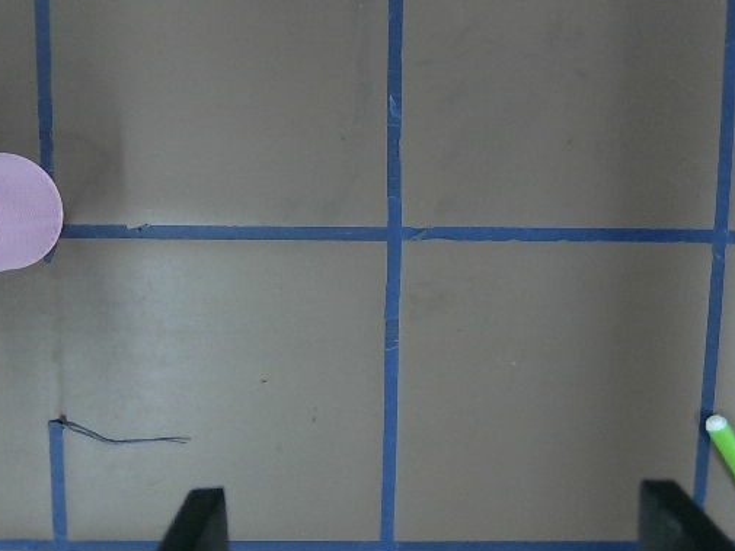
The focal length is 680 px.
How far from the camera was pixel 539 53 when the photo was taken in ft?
1.542

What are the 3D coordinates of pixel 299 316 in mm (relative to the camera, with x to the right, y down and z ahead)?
(-50, 30, 497)

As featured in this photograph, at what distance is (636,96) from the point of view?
47.5 centimetres

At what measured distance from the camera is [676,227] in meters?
0.489

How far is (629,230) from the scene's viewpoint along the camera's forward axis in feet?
1.605

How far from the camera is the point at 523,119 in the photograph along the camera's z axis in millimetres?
477

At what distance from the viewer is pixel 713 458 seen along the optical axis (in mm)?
515

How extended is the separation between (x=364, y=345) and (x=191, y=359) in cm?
12.7

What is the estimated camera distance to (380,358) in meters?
0.502

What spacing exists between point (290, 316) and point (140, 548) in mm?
214

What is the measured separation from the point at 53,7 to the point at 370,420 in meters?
0.368

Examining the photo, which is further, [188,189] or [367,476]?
[367,476]

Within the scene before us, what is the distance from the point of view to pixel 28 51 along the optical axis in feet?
1.534

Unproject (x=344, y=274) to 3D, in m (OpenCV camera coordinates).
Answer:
(-0.017, -0.001, 0.492)

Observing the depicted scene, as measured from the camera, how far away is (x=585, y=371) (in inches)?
19.87

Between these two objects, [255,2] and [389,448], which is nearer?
[255,2]

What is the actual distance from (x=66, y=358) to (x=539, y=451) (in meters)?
0.357

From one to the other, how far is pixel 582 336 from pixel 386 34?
0.857ft

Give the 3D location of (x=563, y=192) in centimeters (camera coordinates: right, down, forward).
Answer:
(14.2, -6.0, 48.5)

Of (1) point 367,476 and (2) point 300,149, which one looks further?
(1) point 367,476

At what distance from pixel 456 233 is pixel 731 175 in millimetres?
204
